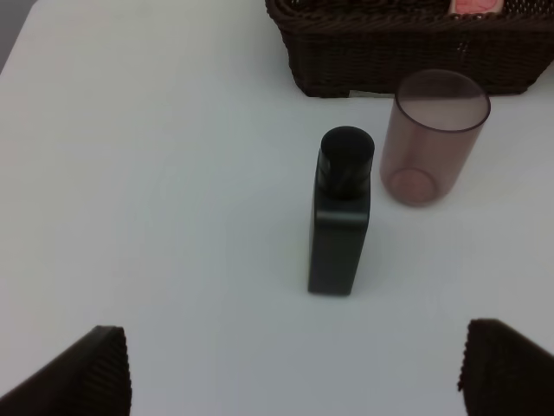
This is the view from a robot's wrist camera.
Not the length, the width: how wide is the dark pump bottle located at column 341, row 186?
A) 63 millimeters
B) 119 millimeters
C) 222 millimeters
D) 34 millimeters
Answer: D
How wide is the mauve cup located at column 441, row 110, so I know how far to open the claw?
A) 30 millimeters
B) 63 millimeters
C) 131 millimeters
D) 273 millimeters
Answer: B
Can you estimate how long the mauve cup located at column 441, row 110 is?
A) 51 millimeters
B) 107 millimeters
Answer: B
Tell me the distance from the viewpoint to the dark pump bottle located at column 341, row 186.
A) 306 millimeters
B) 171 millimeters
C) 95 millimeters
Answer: A
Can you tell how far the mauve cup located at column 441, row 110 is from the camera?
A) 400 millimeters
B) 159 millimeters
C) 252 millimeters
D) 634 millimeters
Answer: A
